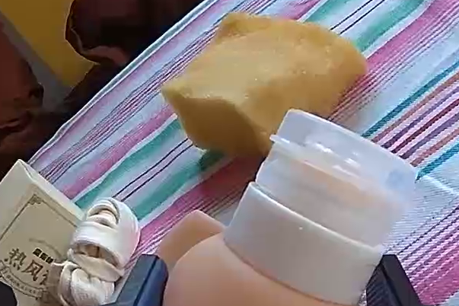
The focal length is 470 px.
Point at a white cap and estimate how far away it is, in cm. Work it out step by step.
Pixel: (326, 200)
Edge pixels: (283, 283), (359, 135)
Size in the image = √((359 - 283)² + (283 - 135)²) = 166 px
Physical size ≈ 3.5 cm
Depth = focal length × physical size / size in the image = 470 × 3.5 / 166 = 9.9 cm
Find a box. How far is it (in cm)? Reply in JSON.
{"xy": [22, 231], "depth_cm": 18.8}
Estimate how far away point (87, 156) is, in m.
0.302
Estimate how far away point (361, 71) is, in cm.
17.9
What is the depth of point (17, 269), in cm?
18.8
